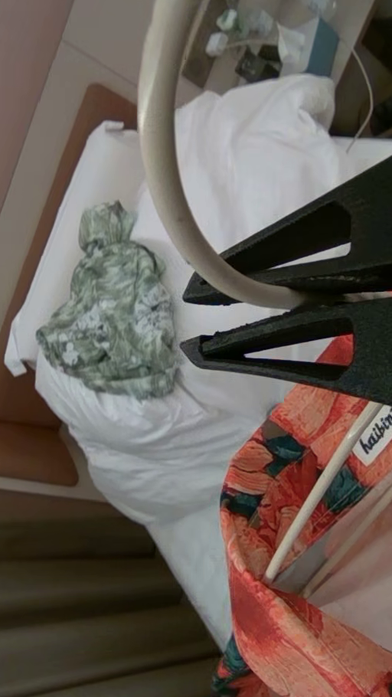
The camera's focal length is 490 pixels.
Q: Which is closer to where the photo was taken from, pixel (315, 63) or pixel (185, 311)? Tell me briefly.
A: Looks like pixel (185, 311).
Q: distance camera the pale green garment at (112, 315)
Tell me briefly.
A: It's 1.00 m away.
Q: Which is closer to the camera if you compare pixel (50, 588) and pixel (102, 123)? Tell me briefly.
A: It's pixel (102, 123).
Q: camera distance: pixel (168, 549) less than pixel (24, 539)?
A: yep
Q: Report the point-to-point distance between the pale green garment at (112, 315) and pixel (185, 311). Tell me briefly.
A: Close to 0.15 m.
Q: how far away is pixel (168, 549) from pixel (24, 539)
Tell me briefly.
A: approx 0.86 m
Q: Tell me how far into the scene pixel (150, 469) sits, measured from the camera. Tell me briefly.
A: It's about 1.18 m away.
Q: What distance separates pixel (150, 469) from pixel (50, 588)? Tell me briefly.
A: I get 0.91 m.
